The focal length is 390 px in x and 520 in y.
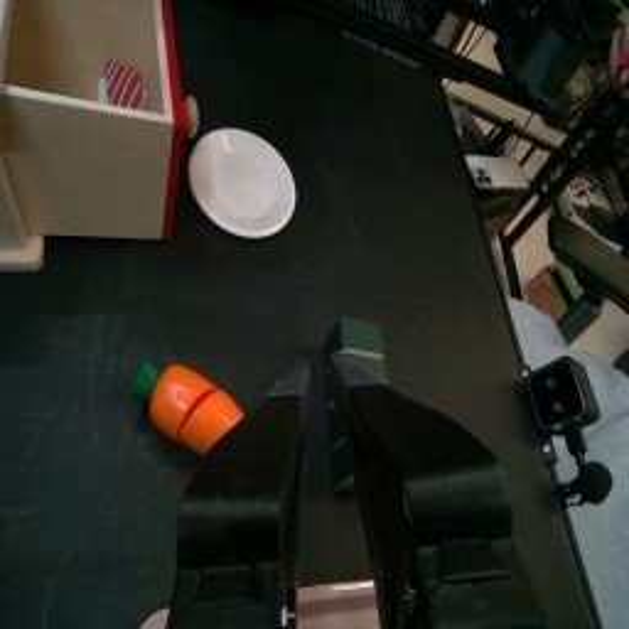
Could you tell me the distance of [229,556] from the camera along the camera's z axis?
0.070 metres

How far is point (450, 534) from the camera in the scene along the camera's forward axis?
2.84 inches

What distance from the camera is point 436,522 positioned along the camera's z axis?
72 millimetres

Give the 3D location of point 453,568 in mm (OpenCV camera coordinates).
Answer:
(26, 35, 72)

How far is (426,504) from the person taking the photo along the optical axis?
2.87 inches

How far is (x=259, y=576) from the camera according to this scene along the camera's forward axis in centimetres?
7.0

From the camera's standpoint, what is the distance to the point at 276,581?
70mm

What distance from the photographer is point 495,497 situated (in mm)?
74

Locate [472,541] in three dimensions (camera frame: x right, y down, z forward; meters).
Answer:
(0.030, 0.032, 0.072)

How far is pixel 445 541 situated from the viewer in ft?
0.236

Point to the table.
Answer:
[394,222]

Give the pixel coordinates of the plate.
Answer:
(242,180)

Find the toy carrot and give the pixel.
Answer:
[190,406]
